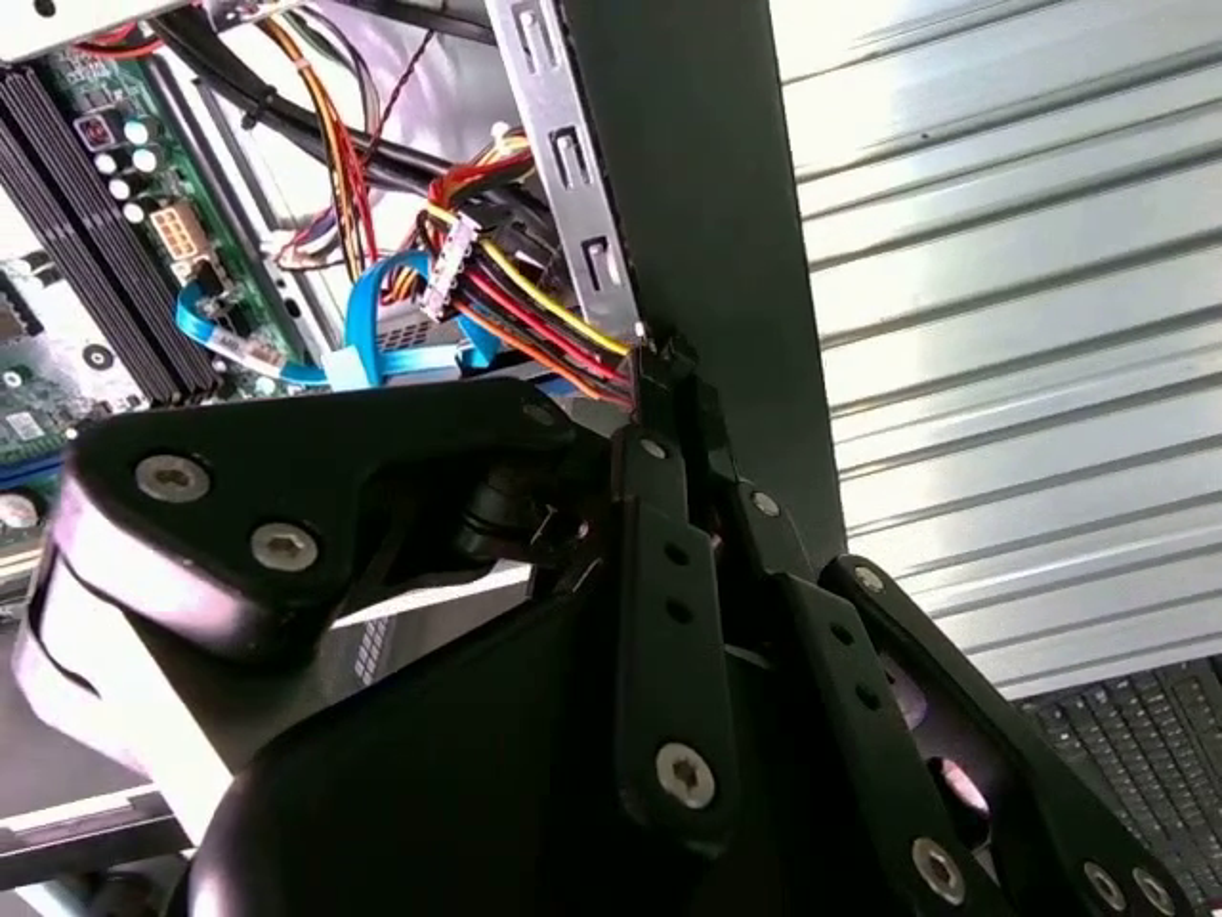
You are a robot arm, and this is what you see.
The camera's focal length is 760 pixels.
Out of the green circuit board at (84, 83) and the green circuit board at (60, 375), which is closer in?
the green circuit board at (84, 83)
